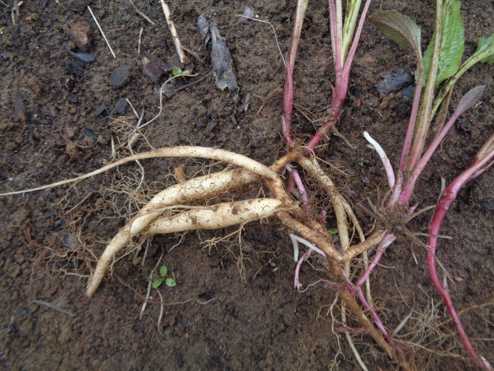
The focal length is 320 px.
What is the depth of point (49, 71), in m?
0.195
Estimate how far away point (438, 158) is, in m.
0.185
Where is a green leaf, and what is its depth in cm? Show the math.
Pixel: (398, 29)
Opposite edges: (374, 13), (421, 53)
Size in the image = sqrt((421 - 374)**2 + (53 - 13)**2) = 62 px
Actual size ~ 3.2 cm
Distance from the camera = focal length * actual size / size in the image = 320 * 3.2 / 62 = 16.5 cm
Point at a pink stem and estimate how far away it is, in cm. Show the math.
Pixel: (412, 118)
Opposite edges: (401, 171), (421, 61)
Size in the image = sqrt((421 - 401)**2 + (171 - 61)**2) = 112 px
Actual size ~ 5.9 cm
Distance from the camera = focal length * actual size / size in the image = 320 * 5.9 / 112 = 16.9 cm
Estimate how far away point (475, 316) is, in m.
0.176
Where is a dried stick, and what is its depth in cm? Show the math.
Pixel: (102, 31)
Opposite edges: (87, 5), (116, 58)
Size in the image = sqrt((116 - 87)**2 + (58 - 5)**2) = 60 px
Actual size ~ 3.8 cm
Distance from the camera = focal length * actual size / size in the image = 320 * 3.8 / 60 = 20.3 cm
